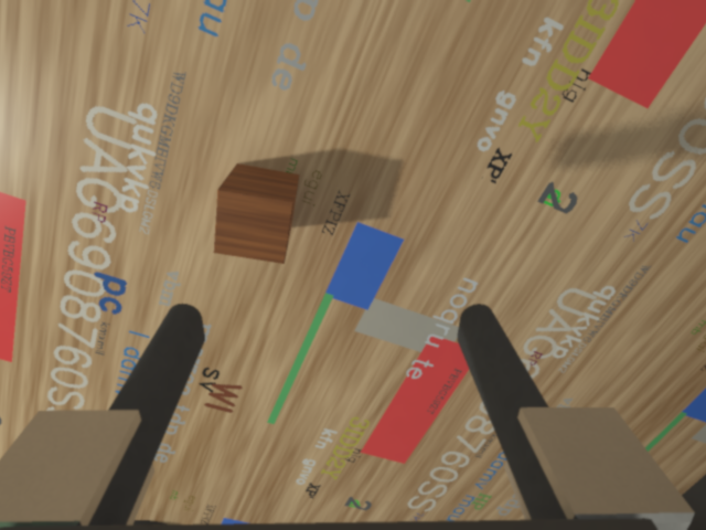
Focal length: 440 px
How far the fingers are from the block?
92 millimetres
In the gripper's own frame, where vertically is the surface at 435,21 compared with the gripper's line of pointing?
up by 86 millimetres
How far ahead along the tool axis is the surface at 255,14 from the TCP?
132 millimetres
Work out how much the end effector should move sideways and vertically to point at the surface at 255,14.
left by 36 millimetres; up by 89 millimetres
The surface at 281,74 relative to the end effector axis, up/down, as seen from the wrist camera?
up by 62 millimetres
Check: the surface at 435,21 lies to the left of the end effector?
no
